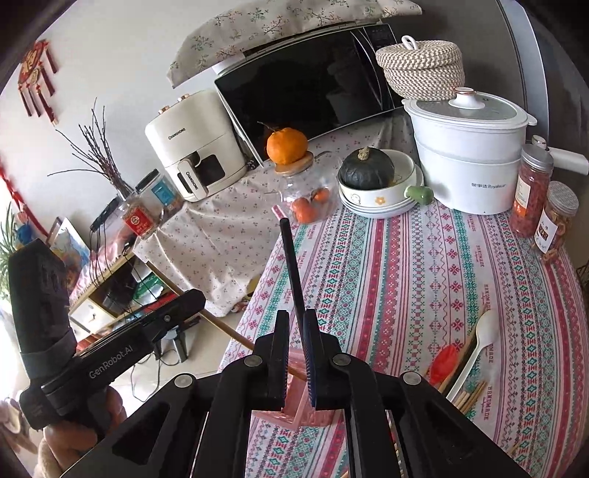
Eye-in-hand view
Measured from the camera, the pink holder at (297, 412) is 15.6 centimetres away.
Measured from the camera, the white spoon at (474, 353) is 18.7 centimetres away.
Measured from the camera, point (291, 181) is 41.8 centimetres away.
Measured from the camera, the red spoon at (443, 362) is 20.0 centimetres away.
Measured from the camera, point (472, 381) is 17.0 centimetres away.
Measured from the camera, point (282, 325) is 10.3 centimetres away.
